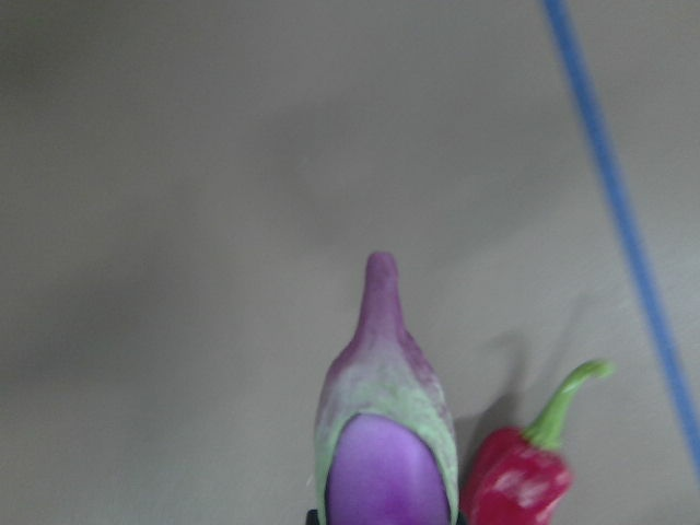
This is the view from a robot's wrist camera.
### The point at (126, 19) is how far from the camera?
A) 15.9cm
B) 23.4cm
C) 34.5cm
B)

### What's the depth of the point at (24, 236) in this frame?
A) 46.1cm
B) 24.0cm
B)

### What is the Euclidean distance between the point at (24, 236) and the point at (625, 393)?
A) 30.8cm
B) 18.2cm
A)

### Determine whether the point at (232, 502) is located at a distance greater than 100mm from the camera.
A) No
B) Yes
B)

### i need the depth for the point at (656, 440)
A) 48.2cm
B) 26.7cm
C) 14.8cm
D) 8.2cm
B)

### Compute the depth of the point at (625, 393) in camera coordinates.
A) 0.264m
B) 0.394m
A)

